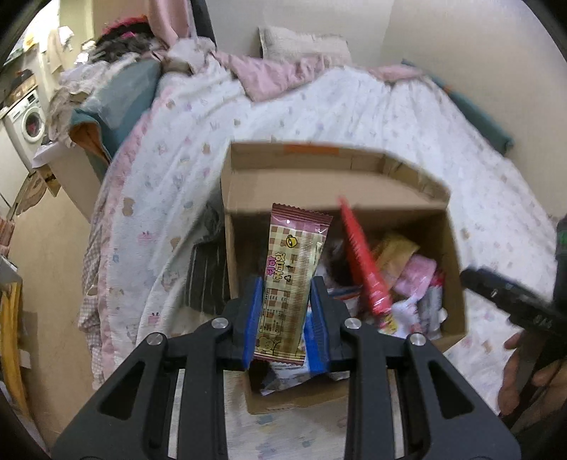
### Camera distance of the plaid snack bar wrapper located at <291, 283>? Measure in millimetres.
125 mm

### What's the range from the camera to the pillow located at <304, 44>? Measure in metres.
1.00 m

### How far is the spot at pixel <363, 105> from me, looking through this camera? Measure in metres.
0.61 m

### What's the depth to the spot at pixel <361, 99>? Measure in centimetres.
63 cm

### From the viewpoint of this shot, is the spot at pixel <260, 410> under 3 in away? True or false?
false

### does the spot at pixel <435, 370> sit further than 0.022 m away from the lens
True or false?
true

